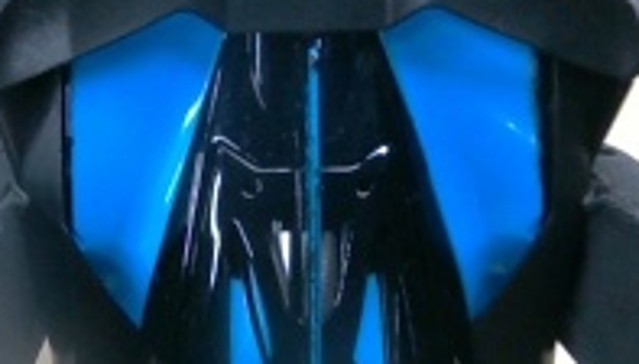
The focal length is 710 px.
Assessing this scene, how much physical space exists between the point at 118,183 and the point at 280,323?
0.02 meters

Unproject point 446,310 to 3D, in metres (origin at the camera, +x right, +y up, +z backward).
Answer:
(0.013, -0.014, -0.079)

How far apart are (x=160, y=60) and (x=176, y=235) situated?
0.02 m

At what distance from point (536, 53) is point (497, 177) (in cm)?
1.3

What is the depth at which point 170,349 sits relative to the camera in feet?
0.25

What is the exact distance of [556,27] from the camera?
0.07 m

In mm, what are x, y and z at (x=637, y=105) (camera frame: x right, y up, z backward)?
(98, 24, -233)

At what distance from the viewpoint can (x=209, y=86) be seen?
0.237ft

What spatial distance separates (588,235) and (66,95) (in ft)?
0.19

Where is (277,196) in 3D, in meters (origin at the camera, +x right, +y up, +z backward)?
(-0.005, -0.001, -0.076)

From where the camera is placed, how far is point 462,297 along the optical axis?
0.254 feet

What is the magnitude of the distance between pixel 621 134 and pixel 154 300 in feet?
0.62

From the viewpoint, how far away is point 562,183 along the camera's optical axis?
78 millimetres

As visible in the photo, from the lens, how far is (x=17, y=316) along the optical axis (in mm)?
73

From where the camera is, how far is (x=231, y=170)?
0.247ft

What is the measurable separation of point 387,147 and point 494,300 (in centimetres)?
1.9

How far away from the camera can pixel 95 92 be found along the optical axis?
2.77 inches

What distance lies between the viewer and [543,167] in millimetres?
77
